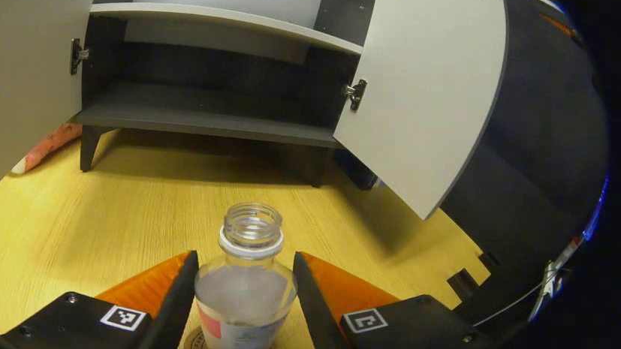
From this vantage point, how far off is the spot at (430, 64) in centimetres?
24.8 cm.
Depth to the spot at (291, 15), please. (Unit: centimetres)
49.1 cm.
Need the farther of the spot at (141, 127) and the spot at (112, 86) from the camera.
The spot at (112, 86).
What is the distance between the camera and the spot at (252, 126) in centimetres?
36.0 cm.
